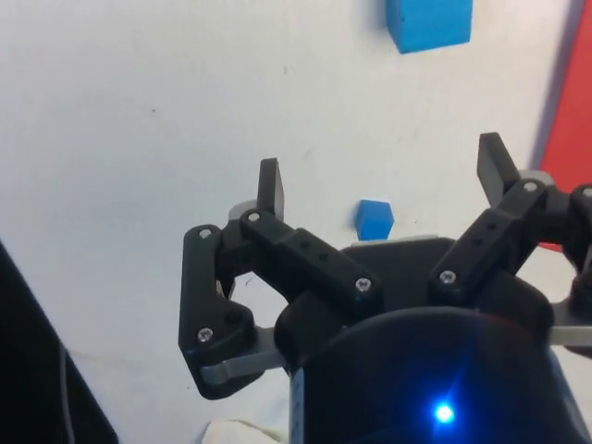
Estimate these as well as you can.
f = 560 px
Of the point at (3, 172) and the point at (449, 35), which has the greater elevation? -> the point at (449, 35)
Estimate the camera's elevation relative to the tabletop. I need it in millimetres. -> 428 mm
